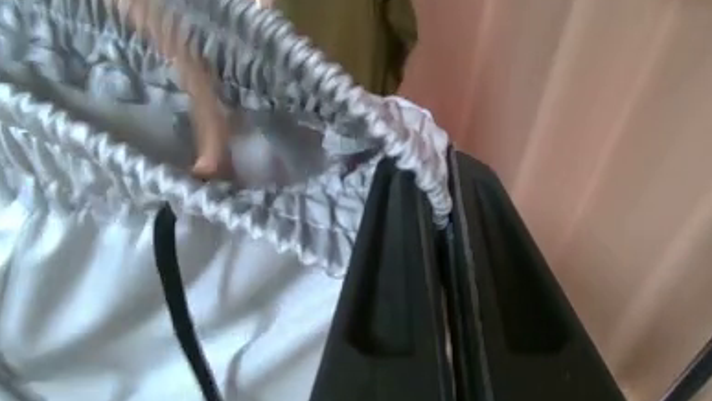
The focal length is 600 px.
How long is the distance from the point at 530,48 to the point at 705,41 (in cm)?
19.1

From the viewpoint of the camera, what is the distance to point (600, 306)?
1027 mm

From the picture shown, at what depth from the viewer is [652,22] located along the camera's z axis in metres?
0.65

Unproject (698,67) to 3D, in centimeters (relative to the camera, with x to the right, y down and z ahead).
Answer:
(39.4, -15.3, 66.7)

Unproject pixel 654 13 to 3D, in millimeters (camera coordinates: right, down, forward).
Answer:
(326, -205, 637)

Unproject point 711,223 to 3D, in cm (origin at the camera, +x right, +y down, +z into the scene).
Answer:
(50.3, 3.3, 82.2)

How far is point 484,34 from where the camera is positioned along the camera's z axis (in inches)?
28.08

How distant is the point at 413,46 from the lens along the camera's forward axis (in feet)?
2.29

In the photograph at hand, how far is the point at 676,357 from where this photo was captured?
3.515 feet

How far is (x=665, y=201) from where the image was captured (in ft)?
2.67

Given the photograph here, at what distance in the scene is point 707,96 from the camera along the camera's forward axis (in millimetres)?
689

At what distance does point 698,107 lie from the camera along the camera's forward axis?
0.70 meters

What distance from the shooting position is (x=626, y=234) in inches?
34.64
